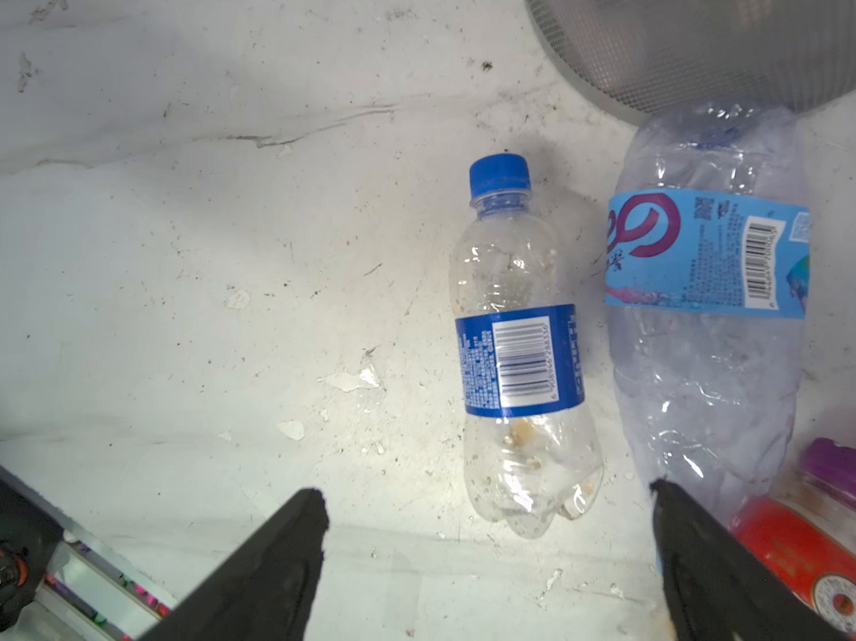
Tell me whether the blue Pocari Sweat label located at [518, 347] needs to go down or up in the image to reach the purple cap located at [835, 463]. Down.
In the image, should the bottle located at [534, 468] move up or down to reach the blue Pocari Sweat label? Up.
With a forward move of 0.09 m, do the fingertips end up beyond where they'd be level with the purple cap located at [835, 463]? Yes.
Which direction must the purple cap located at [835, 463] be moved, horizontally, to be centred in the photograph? Left.
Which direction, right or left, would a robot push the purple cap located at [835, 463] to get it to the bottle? Left.
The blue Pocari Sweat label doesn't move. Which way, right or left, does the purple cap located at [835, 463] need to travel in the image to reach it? Left.
